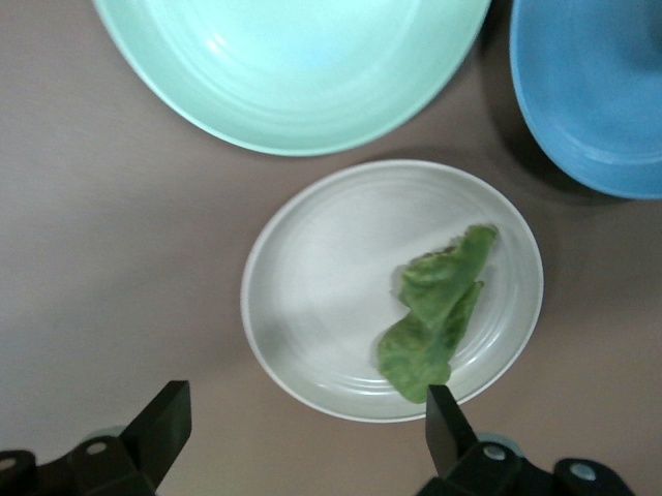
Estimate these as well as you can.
How far is the surface at 137,360 from me, looking through this camera (cm)? Digits only.
30.7
Out of the surface at 22,310 and the surface at 427,42, which is closer in?
surface at 427,42
Give me the depth of the surface at 347,295. Give it in cm. Digits only.
28.5
What's the camera depth reading for the surface at 527,206 (cm)? Digits only.
26.5
The surface at 283,157 is how far from the camera (cm)? Digits only.
25.0
Depth estimate for the surface at 115,335, please. Give it in cm. Digits only.
29.8
